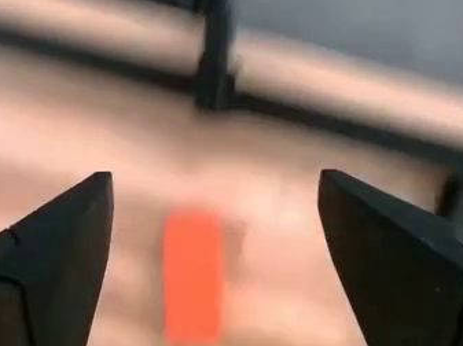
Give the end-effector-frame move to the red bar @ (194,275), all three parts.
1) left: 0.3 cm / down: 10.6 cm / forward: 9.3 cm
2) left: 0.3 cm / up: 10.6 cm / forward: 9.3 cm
1
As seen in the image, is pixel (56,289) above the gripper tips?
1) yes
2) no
2
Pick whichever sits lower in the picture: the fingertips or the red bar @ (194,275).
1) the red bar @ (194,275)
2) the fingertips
1
